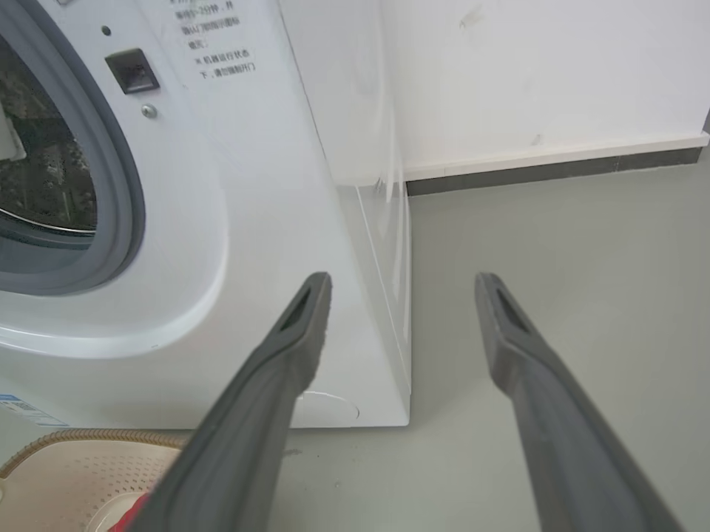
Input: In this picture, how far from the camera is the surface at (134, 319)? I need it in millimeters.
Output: Its depth is about 399 millimeters.
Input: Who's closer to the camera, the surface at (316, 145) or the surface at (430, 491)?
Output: Looks like the surface at (316, 145).
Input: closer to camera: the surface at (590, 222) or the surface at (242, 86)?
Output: Going with the surface at (242, 86).
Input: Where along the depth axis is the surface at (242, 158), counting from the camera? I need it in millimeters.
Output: About 228 millimeters from the camera.
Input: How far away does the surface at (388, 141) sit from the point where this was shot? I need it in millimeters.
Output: The camera is 547 millimeters from the surface at (388, 141).
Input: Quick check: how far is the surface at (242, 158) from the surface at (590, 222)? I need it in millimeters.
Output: Roughly 732 millimeters.
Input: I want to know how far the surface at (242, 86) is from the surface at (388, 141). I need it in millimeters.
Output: Approximately 377 millimeters.
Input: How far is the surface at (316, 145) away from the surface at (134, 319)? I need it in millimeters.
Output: My estimate is 300 millimeters.
